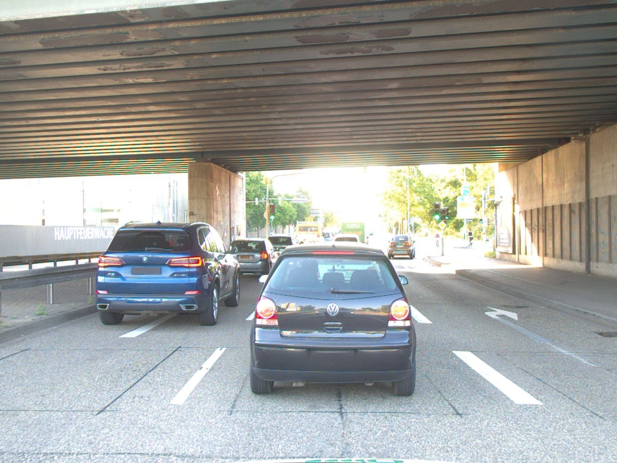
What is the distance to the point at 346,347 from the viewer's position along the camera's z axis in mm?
5441

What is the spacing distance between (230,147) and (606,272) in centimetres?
1571

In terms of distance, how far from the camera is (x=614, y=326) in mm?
10908

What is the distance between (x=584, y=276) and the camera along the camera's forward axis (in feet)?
64.2

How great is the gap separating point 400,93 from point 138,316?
30.7ft

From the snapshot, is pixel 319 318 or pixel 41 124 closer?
pixel 319 318

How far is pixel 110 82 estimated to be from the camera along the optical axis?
1497cm

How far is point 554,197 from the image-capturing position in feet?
81.4

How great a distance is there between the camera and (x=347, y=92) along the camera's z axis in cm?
1665

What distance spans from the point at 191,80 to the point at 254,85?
1.55 m

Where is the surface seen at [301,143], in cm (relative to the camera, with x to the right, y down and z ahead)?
(-30, -347, 2576)

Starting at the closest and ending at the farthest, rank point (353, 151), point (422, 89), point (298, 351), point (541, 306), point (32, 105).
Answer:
1. point (298, 351)
2. point (541, 306)
3. point (422, 89)
4. point (32, 105)
5. point (353, 151)

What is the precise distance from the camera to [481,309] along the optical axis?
44.3ft

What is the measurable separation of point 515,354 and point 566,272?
49.0ft

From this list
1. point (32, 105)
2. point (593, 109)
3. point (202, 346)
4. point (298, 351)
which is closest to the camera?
point (298, 351)

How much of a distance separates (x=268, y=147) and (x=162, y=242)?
17.4 m

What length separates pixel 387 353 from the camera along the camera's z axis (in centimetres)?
541

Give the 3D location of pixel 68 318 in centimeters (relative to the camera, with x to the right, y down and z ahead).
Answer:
(-434, 150, 1138)

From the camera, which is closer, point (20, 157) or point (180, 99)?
point (180, 99)

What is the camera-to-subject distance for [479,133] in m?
23.9

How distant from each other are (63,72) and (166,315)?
6.97m

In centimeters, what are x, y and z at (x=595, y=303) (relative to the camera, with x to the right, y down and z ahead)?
(605, 144, 1301)

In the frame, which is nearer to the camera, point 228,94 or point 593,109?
point 228,94
